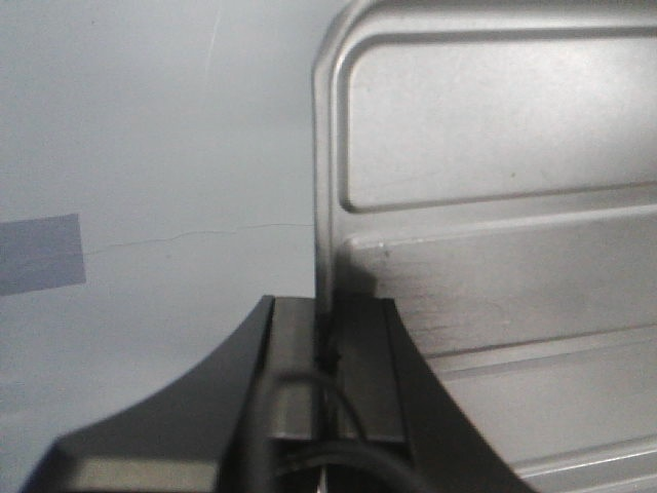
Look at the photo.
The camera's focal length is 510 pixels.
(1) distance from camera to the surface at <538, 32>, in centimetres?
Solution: 11.8 centimetres
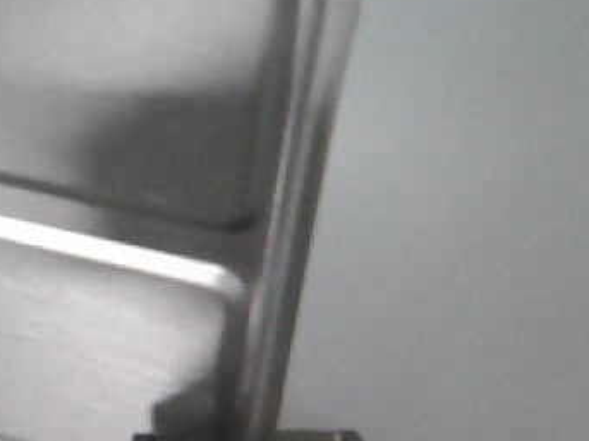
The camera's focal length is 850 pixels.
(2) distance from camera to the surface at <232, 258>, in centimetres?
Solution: 12.1 centimetres
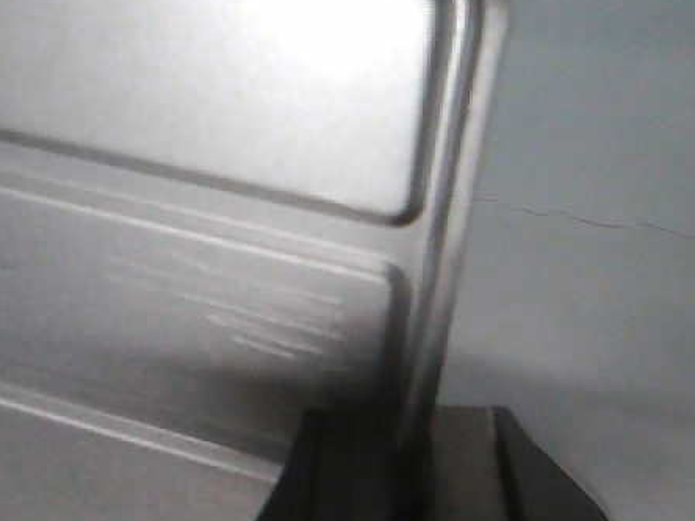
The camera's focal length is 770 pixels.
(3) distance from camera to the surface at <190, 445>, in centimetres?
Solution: 12.4 centimetres
